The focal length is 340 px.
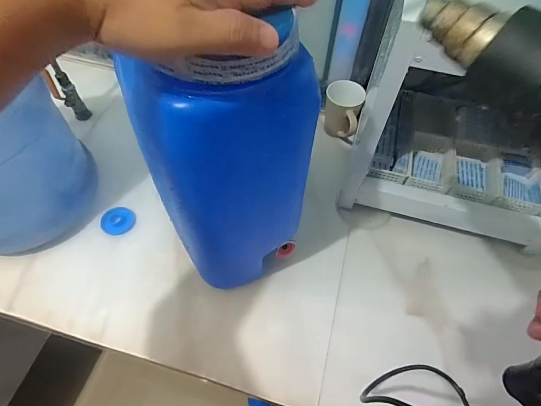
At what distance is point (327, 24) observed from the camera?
0.655 meters

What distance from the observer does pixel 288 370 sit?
49.5cm

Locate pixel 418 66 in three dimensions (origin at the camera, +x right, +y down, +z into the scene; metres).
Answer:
(0.171, -0.158, 0.391)

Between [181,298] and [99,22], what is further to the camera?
[181,298]

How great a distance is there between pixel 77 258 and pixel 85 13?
52.0 cm

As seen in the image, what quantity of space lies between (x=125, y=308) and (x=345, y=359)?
0.357m

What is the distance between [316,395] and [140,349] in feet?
0.872

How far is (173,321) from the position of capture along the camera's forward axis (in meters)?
0.540

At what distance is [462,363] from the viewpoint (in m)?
0.509

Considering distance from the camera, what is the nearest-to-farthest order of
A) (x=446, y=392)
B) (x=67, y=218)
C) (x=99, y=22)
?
(x=99, y=22), (x=446, y=392), (x=67, y=218)

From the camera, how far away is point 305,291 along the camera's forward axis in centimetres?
56.5

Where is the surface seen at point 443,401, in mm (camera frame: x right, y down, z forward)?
(246, 283, 482)

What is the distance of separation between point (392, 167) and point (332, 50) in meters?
0.280

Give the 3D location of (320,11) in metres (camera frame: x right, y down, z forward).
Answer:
(0.094, -0.364, 0.644)

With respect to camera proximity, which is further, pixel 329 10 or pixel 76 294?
pixel 329 10

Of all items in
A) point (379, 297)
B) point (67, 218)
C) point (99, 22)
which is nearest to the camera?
point (99, 22)

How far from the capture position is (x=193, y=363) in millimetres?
502

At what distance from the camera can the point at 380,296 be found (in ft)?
1.846

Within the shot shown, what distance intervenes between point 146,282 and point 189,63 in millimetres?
445

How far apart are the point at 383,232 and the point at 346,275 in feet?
0.375

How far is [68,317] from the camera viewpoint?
54.2 cm

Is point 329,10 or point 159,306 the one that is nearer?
point 159,306

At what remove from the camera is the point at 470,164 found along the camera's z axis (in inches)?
25.21
